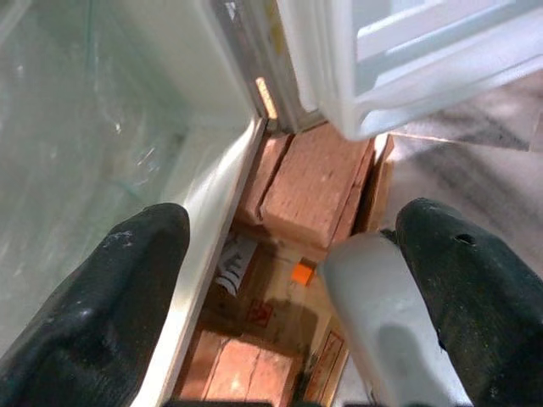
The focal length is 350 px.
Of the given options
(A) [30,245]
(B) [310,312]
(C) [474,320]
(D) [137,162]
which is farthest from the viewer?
(B) [310,312]

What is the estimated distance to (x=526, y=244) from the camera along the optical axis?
0.569 meters

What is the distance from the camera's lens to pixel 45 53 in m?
0.262

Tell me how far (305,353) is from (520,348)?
0.532 meters

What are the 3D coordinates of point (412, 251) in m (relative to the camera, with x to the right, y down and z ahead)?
(0.038, 0.012, 0.093)

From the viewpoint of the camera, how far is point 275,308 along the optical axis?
0.589m

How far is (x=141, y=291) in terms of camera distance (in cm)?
6.8

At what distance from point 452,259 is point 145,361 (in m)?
0.071

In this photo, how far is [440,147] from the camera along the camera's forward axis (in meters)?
0.662

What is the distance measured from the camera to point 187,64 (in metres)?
0.359

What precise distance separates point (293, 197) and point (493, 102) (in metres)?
0.506

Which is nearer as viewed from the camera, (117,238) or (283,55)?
(117,238)

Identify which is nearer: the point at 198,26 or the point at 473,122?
the point at 198,26

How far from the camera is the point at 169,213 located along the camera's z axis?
3.55 inches

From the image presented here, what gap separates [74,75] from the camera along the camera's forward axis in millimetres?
290

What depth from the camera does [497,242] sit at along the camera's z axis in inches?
2.75

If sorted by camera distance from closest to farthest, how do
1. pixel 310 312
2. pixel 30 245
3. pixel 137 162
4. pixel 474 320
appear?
1. pixel 474 320
2. pixel 30 245
3. pixel 137 162
4. pixel 310 312

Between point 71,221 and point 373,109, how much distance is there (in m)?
0.295

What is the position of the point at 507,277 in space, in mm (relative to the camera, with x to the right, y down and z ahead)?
(42, 13, 62)

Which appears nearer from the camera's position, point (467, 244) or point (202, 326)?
point (467, 244)

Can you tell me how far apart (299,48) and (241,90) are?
0.097 meters

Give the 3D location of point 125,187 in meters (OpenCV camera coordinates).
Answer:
(-0.162, -0.019, 0.375)

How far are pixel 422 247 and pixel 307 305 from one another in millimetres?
514
